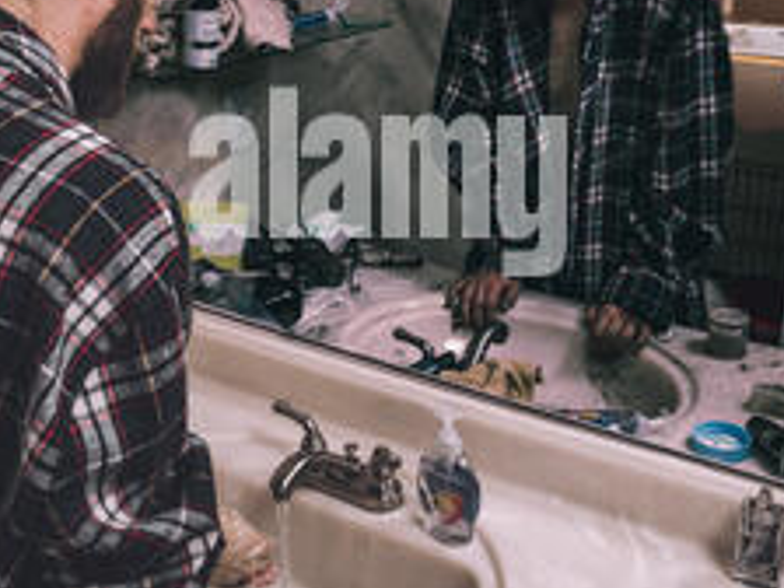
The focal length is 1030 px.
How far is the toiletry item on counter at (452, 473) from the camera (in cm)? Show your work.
Edge pixels: (444, 416), (462, 545)
Physical span ≈ 14.5 cm
Span in the image = √((462 − 444)² + (545 − 416)²) = 130 px
Depth = focal length × physical span / span in the image = 1030 × 14.5 / 130 = 114.9 cm
